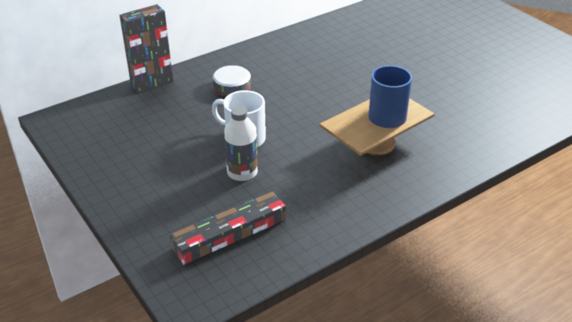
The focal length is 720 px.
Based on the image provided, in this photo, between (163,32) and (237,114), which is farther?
(163,32)

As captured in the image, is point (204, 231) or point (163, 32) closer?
point (204, 231)

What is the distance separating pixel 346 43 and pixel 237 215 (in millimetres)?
705

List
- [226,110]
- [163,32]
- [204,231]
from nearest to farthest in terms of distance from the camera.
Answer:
1. [204,231]
2. [226,110]
3. [163,32]

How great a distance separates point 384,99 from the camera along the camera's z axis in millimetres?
1394

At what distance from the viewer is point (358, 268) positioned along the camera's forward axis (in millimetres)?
2186

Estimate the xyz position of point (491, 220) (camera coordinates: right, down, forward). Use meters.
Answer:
(0.670, 0.192, 2.348)

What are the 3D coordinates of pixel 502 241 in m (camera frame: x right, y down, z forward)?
(0.683, 0.254, 2.272)

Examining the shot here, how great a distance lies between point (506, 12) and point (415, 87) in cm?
46.9

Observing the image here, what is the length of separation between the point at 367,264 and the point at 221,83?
0.86 m

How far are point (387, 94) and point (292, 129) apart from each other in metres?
0.24

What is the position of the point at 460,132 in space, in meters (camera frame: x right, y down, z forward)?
(0.369, -0.060, 1.525)

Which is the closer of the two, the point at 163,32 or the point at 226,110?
the point at 226,110

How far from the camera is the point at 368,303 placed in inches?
82.01

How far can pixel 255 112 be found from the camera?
1.43 meters

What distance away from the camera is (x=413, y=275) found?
2166 millimetres

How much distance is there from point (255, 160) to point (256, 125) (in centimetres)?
9.2

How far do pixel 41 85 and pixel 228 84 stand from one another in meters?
0.45

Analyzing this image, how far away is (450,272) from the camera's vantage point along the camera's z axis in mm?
2173

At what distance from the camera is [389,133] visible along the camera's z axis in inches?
55.85

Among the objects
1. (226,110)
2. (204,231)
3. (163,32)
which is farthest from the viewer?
(163,32)

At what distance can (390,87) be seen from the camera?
4.505 feet

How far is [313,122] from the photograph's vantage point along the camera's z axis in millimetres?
1553
